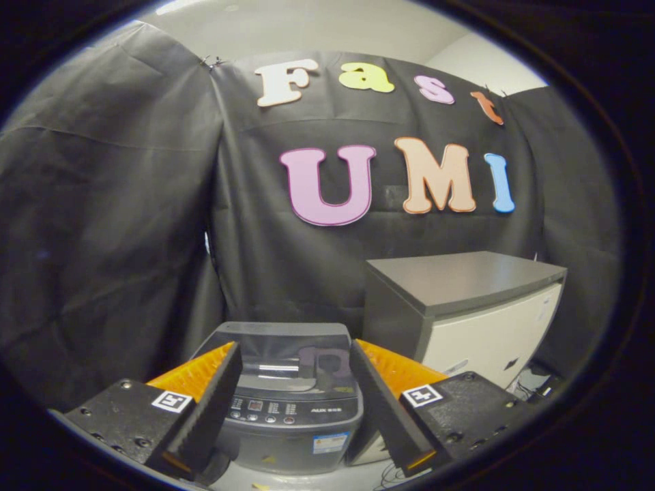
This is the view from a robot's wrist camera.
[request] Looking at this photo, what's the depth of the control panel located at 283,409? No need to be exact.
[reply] Maybe 10 in.
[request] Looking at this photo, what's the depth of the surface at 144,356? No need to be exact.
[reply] Maybe 13 in.
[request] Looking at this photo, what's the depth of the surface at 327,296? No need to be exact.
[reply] Maybe 27 in.
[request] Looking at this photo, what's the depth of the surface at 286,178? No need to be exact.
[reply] Maybe 26 in.
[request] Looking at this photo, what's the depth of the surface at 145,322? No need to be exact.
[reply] Maybe 14 in.
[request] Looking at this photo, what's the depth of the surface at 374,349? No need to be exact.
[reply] Maybe 5 in.
